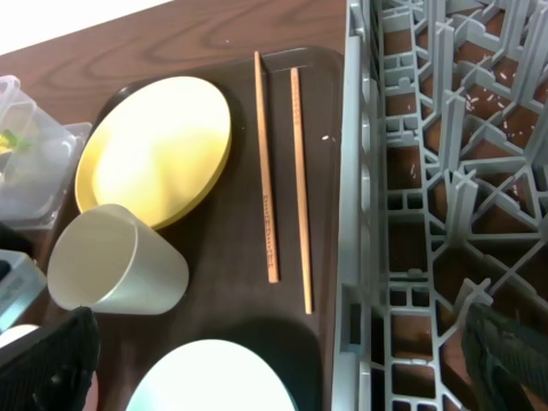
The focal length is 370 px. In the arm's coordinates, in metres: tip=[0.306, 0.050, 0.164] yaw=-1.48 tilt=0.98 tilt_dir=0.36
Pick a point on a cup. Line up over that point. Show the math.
Cup: pixel (105, 279)
Spot straight below the gripper: (337, 365)
Error right in the picture: about -0.175 m
Error up in the picture: about 0.065 m
Picture right, in the arm's axes = (cos(yaw), sin(yaw)) = (cos(-1.48), sin(-1.48)) = (0.091, -0.996)
Picture up, in the arm's axes = (-sin(yaw), cos(yaw)) = (0.996, 0.091)
Move = error right * picture right + error up * picture up = -0.175 * (0.091, -0.996) + 0.065 * (0.996, 0.091) = (0.049, 0.180) m
New position = tip + move = (0.306, 0.050) + (0.049, 0.180) = (0.355, 0.230) m
Length of the move = sqrt(0.049^2 + 0.180^2) = 0.187 m
Lined up to begin with (within 0.02 m)? 0.187 >= 0.02, so no
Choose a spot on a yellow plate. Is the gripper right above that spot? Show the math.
Yellow plate: pixel (155, 153)
Spot straight below the gripper: (337, 365)
Error right in the picture: about -0.198 m
Error up in the picture: about 0.219 m
Picture right, in the arm's axes = (cos(yaw), sin(yaw)) = (cos(-1.48), sin(-1.48)) = (0.091, -0.996)
Picture up, in the arm's axes = (-sin(yaw), cos(yaw)) = (0.996, 0.091)
Move = error right * picture right + error up * picture up = -0.198 * (0.091, -0.996) + 0.219 * (0.996, 0.091) = (0.200, 0.217) m
New position = tip + move = (0.306, 0.050) + (0.200, 0.217) = (0.506, 0.267) m
Length of the move = sqrt(0.200^2 + 0.217^2) = 0.295 m
Lined up (within 0.02 m)? 0.295 >= 0.02, so no
